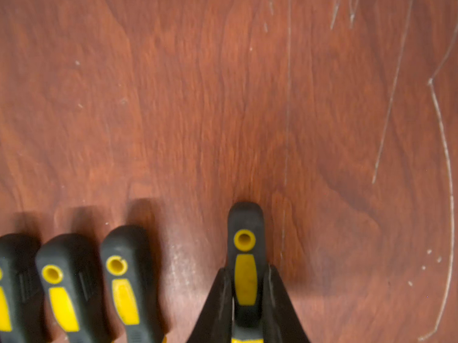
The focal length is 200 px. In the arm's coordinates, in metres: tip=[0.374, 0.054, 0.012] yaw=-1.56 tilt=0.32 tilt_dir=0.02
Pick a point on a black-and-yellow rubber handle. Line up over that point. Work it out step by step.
Black-and-yellow rubber handle: pixel (66, 260)
Spot straight below the gripper: (252, 281)
Offset right in the image ≈ -0.074 m
Offset up in the image ≈ 0.017 m
Image right, in the arm's axes = (cos(yaw), sin(yaw)) = (cos(-1.56), sin(-1.56)) = (0.011, -1.000)
Image up, in the arm's axes = (-sin(yaw), cos(yaw)) = (1.000, 0.011)
Move = offset right * image right + offset up * image up = -0.074 * (0.011, -1.000) + 0.017 * (1.000, 0.011) = (0.016, 0.074) m
Goal = tip + move = (0.374, 0.054) + (0.016, 0.074) = (0.390, 0.128) m
Distance to move = sqrt(0.016^2 + 0.074^2) = 0.076 m
Lined up to begin with (within 0.02 m)? 0.076 >= 0.02, so no
